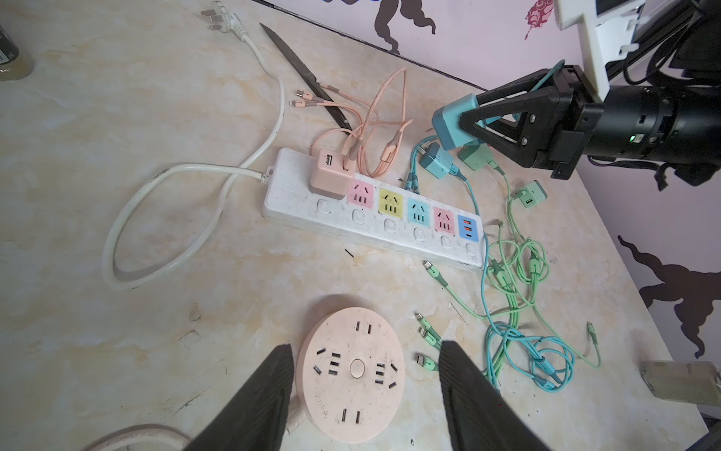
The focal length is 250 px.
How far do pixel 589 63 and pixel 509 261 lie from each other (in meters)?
0.280

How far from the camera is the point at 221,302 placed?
0.762ft

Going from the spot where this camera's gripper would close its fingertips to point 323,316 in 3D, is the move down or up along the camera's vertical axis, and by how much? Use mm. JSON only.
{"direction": "down", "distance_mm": 48}

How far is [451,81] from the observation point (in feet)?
1.902

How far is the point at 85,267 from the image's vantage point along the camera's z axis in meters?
0.204

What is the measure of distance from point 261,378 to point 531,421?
39.2 cm

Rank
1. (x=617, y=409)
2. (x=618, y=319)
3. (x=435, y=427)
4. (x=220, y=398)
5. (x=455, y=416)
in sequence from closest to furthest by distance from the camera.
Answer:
(x=455, y=416), (x=220, y=398), (x=435, y=427), (x=617, y=409), (x=618, y=319)

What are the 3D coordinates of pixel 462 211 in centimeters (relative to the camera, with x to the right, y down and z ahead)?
(14.6, -0.6, 37.3)

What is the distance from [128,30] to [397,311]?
0.449 m

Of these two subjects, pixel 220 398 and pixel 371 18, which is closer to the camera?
pixel 220 398

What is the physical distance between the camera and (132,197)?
0.774 feet

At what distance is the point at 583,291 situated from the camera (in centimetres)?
46.7

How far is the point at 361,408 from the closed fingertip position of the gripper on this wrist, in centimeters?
16.3

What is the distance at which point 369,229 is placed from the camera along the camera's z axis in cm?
29.3

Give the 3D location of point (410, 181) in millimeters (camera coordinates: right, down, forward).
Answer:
(72, -49, 386)

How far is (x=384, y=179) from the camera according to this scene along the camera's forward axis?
0.376m

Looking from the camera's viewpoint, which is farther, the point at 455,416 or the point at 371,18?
the point at 371,18

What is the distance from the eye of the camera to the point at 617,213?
662mm

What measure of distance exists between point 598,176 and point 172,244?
37.88 inches

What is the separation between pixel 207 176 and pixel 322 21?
0.390m

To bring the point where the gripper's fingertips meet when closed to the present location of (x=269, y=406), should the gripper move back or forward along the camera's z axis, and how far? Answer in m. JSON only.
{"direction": "back", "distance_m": 0.019}

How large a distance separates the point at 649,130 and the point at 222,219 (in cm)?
38.9

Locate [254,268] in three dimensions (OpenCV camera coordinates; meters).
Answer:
(-0.110, 0.049, 0.255)

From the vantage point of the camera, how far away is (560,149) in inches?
8.50

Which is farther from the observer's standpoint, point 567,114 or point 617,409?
point 617,409

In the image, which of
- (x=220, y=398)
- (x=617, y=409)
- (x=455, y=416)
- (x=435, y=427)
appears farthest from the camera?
(x=617, y=409)

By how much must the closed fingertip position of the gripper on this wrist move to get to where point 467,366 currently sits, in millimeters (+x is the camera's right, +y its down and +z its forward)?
(32, -6, -17)
